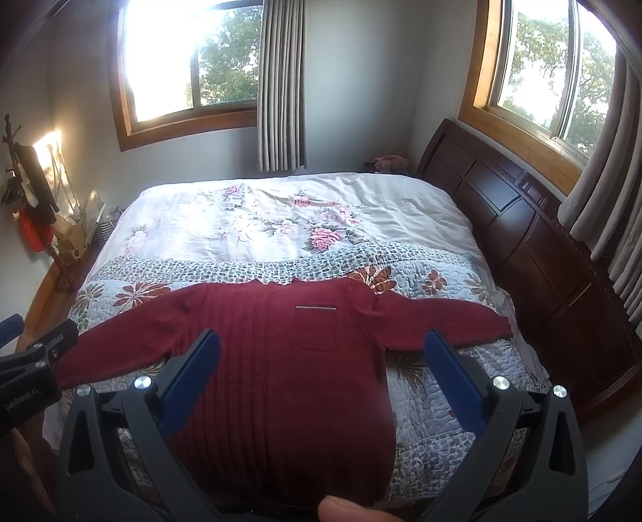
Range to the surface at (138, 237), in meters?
1.01 meters
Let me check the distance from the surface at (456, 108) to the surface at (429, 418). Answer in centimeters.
168 centimeters
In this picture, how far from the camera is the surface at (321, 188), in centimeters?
127 centimeters
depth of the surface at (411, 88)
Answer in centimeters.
154 centimeters
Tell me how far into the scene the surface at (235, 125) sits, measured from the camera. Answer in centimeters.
164 centimeters
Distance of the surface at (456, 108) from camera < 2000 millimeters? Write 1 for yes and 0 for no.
1
